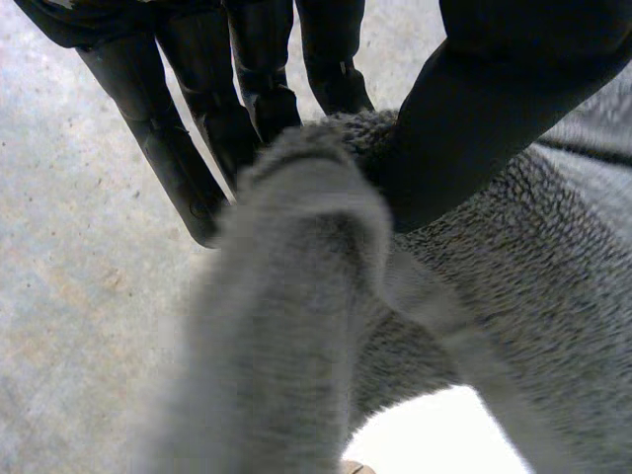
Operator: For this image, determine the depth of the point at (410, 37).
Robot: Its depth is about 80.8cm.
Operator: I want to know how far the point at (30, 263) is from the camera.
Robot: About 57.2cm from the camera.
Operator: Give the depth of the point at (107, 172) relative to the camera.
Robot: Approximately 61.8cm.
